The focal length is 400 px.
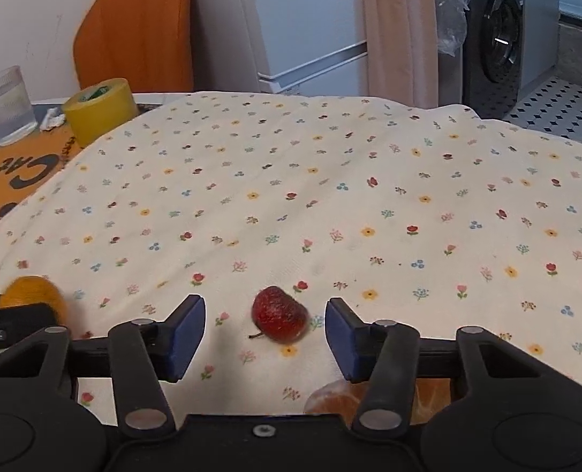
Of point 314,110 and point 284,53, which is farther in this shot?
point 284,53

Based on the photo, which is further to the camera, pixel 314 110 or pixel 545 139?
pixel 314 110

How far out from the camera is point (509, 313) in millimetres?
170

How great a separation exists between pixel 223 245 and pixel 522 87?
2069 millimetres

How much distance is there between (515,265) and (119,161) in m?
0.32

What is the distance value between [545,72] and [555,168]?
2272 mm

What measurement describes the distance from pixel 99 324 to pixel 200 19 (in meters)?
0.91

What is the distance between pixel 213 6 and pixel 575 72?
2.26 meters

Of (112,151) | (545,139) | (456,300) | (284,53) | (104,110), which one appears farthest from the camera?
(284,53)

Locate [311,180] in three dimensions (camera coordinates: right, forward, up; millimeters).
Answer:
(14, 271, 37)

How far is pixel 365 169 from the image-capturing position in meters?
0.26

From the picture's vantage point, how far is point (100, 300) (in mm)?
214

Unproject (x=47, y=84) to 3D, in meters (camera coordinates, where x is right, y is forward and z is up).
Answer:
(-0.725, 0.969, 0.447)

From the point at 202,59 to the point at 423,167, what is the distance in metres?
0.88

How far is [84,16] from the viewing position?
94.0 cm

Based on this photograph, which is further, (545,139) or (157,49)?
(157,49)

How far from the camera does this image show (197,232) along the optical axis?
0.809 feet

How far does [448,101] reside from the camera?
1.34 meters

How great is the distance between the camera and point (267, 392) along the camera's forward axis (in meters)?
0.16

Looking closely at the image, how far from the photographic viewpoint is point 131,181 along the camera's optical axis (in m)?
0.31

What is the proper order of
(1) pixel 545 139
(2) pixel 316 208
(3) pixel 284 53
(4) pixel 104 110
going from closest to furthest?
(2) pixel 316 208
(1) pixel 545 139
(4) pixel 104 110
(3) pixel 284 53

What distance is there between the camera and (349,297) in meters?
0.19

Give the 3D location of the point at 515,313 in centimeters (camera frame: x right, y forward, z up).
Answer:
(10.8, 16.9, -3.9)
